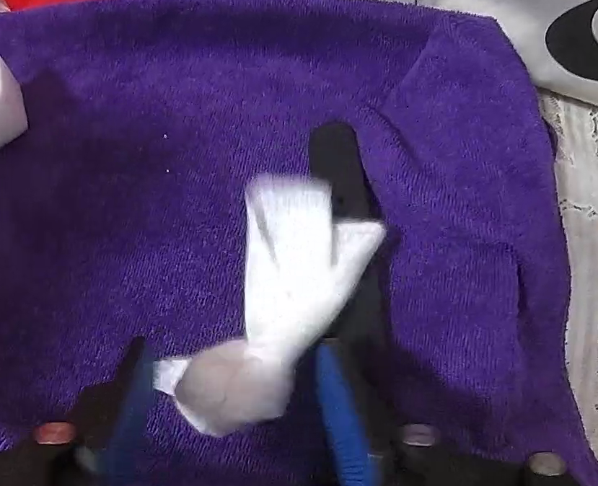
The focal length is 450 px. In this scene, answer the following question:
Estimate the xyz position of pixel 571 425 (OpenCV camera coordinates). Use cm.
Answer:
(8.6, 5.5, 11.0)

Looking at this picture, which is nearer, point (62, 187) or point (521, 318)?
point (521, 318)

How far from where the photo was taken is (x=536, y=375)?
0.392 feet

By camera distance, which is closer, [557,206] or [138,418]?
[138,418]

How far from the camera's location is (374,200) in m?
0.157

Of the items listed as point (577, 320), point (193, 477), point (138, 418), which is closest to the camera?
point (138, 418)

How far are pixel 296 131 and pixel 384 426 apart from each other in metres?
0.131

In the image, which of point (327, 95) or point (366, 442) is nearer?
point (366, 442)

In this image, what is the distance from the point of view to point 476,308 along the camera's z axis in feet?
0.404

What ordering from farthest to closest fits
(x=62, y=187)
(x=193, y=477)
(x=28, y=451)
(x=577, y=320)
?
(x=62, y=187) > (x=577, y=320) > (x=193, y=477) > (x=28, y=451)

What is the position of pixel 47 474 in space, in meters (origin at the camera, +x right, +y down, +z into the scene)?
(-0.042, 0.041, 0.060)

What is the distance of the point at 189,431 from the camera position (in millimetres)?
132

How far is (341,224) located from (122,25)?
0.499ft

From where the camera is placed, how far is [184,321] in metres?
0.149

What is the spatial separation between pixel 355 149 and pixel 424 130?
0.096ft

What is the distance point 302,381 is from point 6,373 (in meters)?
0.115

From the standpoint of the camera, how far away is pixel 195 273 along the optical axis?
0.518 feet

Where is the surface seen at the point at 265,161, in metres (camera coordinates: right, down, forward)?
(-0.013, -0.033, 0.177)

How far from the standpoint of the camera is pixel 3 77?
0.173m

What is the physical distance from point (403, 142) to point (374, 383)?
85 mm

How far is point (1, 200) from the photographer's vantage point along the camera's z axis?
0.176 meters

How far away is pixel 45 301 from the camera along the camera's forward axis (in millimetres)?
155

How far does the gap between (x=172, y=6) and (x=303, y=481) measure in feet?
0.678
